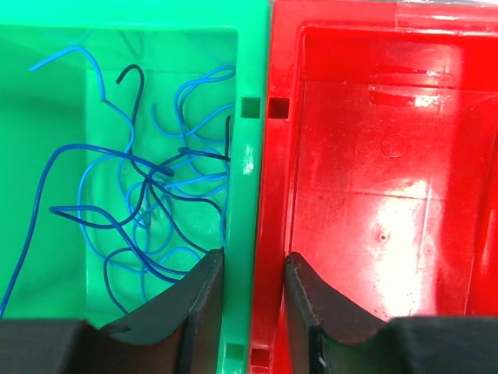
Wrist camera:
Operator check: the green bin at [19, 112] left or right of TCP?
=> Left for the green bin at [19, 112].
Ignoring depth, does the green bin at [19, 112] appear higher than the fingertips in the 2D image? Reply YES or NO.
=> YES.
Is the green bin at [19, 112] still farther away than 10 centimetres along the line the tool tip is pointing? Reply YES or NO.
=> NO.
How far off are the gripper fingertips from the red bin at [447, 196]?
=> 0.114 metres, roughly.
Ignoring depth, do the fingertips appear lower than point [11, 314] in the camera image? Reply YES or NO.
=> NO.
